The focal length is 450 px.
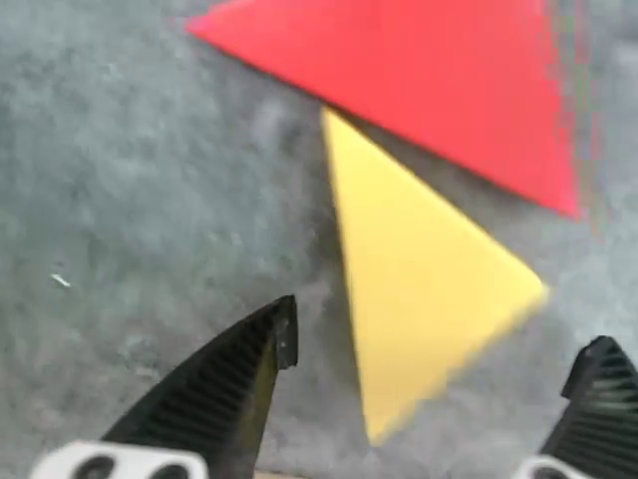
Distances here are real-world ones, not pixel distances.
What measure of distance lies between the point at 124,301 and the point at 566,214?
0.416ft

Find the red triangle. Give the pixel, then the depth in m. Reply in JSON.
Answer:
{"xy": [419, 81], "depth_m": 0.106}

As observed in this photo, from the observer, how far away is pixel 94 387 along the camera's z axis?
0.486 feet

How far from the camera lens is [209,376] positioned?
0.311ft

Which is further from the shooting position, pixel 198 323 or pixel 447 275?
pixel 198 323

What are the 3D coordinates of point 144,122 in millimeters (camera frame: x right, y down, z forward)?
(-47, -30, 114)

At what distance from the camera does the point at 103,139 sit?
11.6 centimetres

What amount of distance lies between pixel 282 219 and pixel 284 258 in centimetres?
1.2

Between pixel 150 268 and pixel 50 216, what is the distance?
29 mm

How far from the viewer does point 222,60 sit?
0.109m

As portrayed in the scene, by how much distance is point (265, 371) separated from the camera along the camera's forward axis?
4.15 inches

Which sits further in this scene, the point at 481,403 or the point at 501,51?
the point at 481,403

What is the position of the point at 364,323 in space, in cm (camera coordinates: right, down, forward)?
(1.0, 2.3, 12.4)

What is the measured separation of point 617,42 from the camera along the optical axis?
0.109m

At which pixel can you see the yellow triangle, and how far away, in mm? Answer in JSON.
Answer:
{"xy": [419, 280], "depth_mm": 118}

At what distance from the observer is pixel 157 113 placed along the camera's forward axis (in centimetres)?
11.4

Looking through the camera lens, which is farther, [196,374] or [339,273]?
[339,273]

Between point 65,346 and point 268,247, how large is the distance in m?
0.073

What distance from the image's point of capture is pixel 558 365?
14.8 cm
